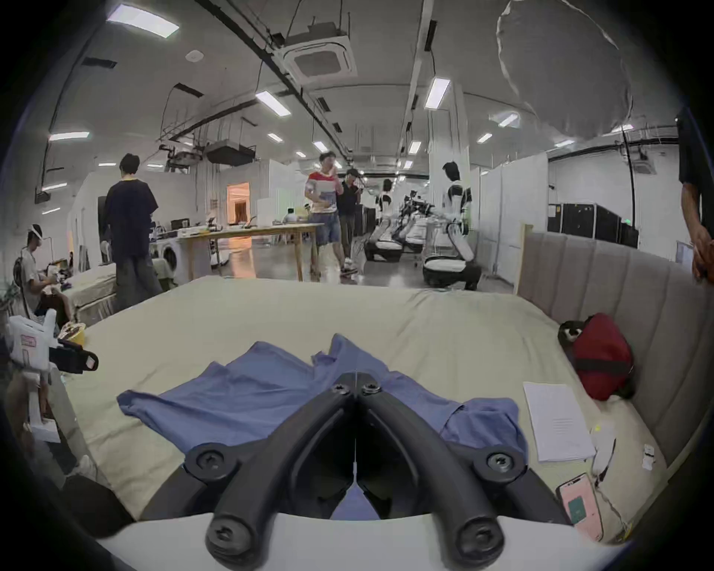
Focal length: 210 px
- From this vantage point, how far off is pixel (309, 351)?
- Roughly 0.525 m.
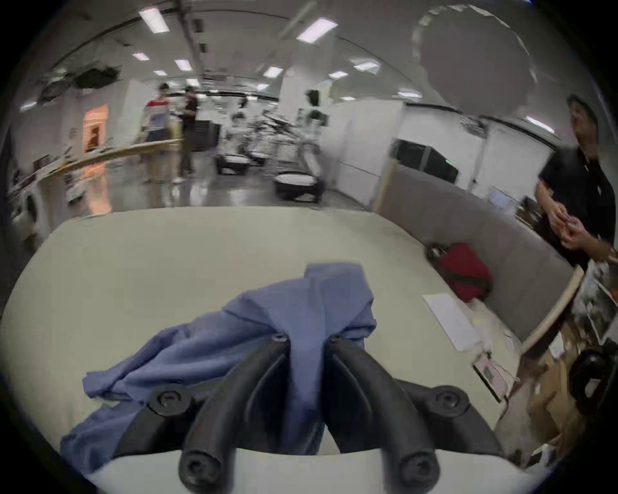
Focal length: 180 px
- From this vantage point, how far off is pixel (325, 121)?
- Roughly 1.954 m.
